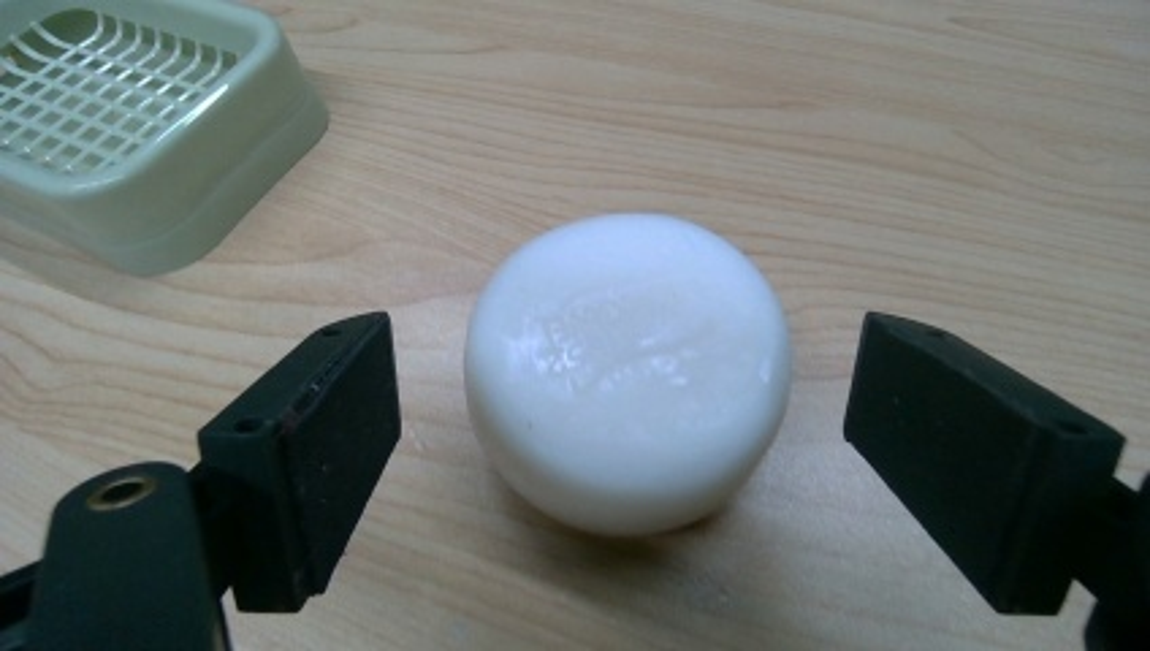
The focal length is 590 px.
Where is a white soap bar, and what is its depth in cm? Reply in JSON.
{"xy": [627, 356], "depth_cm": 10.9}
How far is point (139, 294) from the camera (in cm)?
17.0
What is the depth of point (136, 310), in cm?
16.7
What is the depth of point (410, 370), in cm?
15.2
